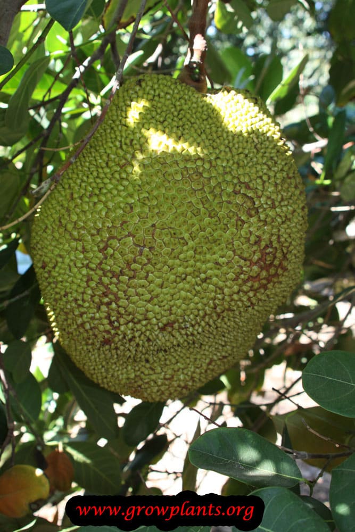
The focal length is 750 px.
Tell me how far into the scene the green leaf @ (244,458) sits, measured from the camera. Give it in centimetres. Roughly is fine.

Its depth is about 72 cm.

Checking: how far is the jackfruit @ (170,237) from my camera right now? Give it in centimetres. Roughly is fine.

85 cm, roughly.

How far apart are the jackfruit @ (170,237) and the green leaf @ (244,458) in real space, point to point? Give it in centimetres. Roughly is fine.

Just about 26 cm.

At what distance from the camera does the surface at (230,146) appear? Give it in centimetres. Roughly is fine.

Depth: 88 cm.

Can you tell how far the surface at (237,293) is from the camera? Give it in centimetres. Roughly is fine.

It's about 89 cm away.

Check whether the distance from the camera to the surface at (232,101) is below 40 cm.

No.

